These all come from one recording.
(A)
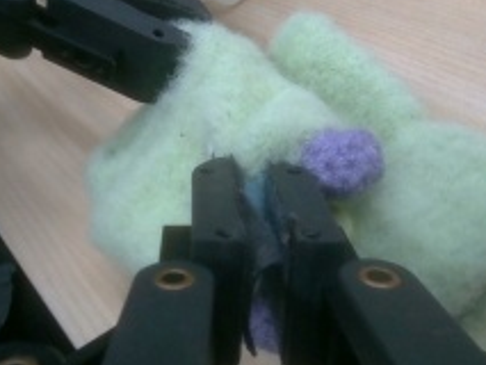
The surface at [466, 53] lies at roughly 0.17 m from the camera.
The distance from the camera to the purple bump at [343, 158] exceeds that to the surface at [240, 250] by 0.02 m.
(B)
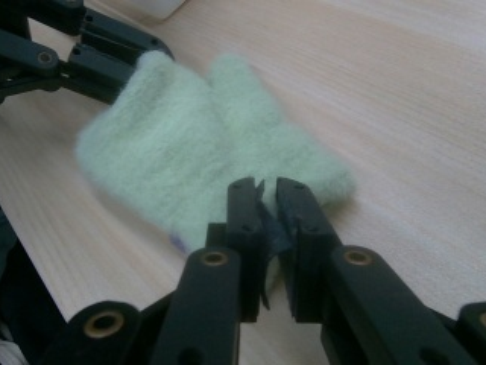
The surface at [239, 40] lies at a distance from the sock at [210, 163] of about 0.10 m.
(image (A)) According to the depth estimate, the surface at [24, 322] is 0.27 m from the camera.
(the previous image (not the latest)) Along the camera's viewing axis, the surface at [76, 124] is 0.22 m out.
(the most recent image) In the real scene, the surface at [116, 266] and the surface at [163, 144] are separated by 0.06 m, point to point.
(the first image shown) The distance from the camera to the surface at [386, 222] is 0.10 m.
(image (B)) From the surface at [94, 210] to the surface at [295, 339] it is 0.11 m.
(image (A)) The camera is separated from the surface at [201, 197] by 0.08 m.
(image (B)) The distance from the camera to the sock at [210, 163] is 0.10 m.
